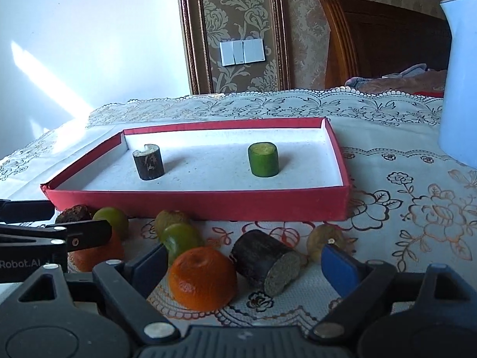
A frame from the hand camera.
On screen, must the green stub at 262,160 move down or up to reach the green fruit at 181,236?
down

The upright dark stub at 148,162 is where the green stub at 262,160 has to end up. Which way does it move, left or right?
left

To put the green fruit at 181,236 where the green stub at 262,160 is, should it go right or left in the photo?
right

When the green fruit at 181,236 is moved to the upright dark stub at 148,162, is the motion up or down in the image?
up

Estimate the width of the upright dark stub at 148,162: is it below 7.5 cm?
yes

